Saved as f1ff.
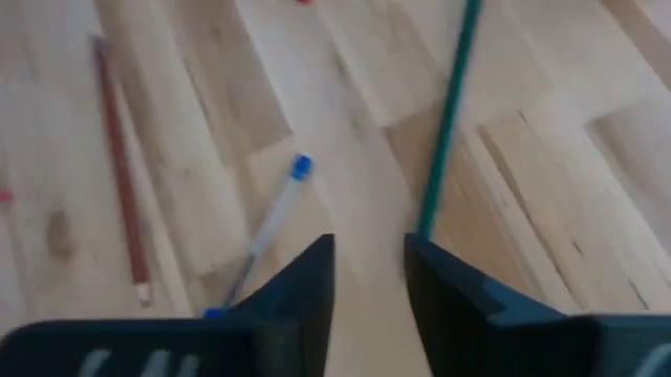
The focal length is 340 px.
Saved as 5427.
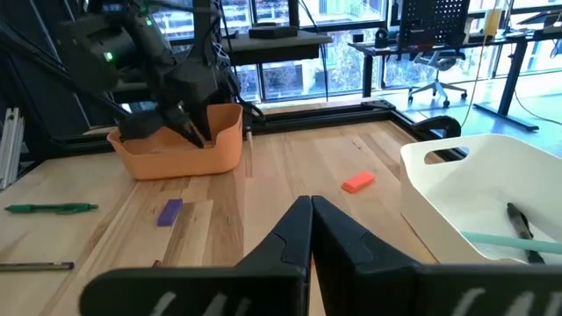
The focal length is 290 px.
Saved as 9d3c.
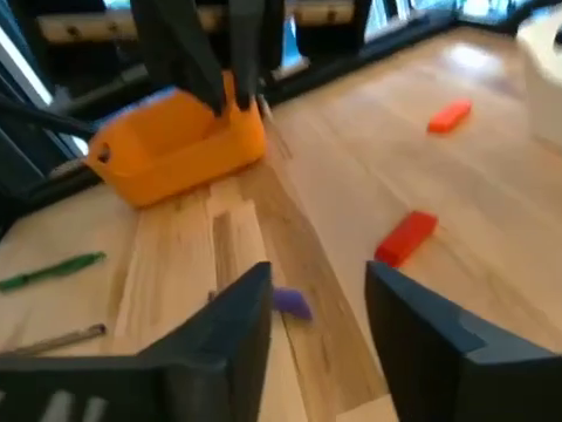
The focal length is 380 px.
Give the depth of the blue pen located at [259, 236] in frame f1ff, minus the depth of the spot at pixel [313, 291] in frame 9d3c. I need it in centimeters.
-7.6
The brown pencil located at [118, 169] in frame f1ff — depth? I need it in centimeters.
20.2
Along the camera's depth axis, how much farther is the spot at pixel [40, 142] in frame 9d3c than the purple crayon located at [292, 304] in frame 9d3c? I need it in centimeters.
244.6
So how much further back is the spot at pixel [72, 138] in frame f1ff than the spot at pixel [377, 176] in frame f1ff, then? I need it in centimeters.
3.2
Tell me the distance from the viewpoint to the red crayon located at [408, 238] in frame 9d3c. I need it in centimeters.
25.4
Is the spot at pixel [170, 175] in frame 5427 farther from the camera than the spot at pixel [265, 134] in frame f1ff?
yes
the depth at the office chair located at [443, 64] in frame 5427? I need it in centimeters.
330.8
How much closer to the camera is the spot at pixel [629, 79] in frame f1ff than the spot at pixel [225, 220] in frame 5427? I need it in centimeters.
18.8
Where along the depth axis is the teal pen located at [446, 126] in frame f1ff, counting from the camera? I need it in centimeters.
17.8
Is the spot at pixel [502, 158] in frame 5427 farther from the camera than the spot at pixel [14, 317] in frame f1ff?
yes
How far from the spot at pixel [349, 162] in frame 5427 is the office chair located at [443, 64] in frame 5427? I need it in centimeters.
351.4
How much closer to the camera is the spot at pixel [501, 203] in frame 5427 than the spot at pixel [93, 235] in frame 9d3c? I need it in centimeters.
10.7
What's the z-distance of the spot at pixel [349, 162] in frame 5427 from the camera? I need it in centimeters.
46.6
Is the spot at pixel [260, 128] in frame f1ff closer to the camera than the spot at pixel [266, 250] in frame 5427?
no
